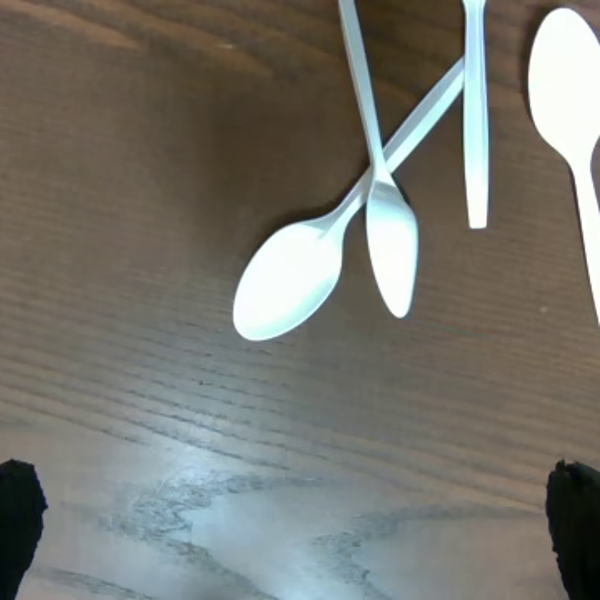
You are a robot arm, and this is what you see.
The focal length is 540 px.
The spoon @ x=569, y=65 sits 239 mm from the gripper's fingertips.
